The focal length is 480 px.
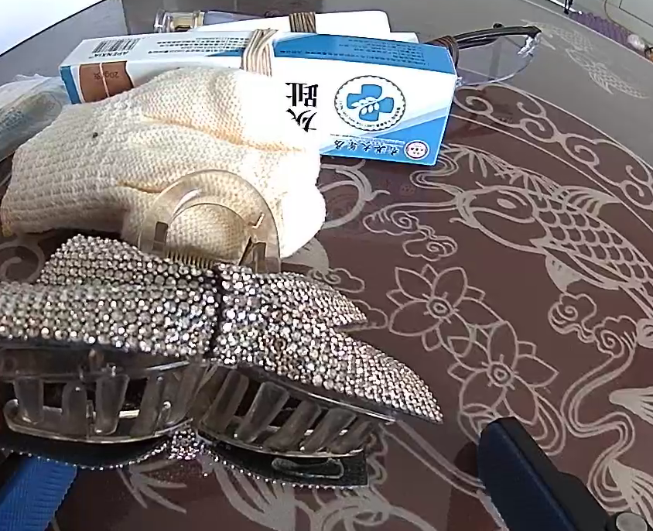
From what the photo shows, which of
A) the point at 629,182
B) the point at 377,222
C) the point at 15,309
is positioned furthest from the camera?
the point at 629,182

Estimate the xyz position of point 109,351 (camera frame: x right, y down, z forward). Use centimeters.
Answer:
(-3.5, 1.4, 7.1)

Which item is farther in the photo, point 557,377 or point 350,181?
point 350,181

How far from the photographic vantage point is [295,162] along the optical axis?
124 millimetres

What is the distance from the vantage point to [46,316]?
0.07 metres

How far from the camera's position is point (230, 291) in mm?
81

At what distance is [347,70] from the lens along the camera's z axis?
0.15 m

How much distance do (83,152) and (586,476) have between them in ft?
0.56

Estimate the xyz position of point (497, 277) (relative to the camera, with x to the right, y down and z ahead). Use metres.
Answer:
(0.057, 0.004, 0.151)

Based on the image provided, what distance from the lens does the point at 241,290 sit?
8.3cm

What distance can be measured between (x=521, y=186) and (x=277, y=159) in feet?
0.36

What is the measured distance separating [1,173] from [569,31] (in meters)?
0.40

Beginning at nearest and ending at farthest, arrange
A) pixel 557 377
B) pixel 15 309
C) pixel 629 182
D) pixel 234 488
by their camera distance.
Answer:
pixel 15 309, pixel 234 488, pixel 557 377, pixel 629 182

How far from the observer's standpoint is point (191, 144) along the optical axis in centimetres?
12.0

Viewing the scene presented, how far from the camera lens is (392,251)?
154 mm

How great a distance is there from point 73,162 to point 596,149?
229 mm

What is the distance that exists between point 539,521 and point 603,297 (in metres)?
0.10

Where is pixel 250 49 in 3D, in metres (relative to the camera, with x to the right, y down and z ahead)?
(-0.024, -0.072, 0.146)

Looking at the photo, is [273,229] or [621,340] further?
[621,340]

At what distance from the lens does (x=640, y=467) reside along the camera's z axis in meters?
0.11

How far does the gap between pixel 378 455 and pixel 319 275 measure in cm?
5.7

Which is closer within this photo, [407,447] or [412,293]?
[407,447]

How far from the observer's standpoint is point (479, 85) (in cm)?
23.1
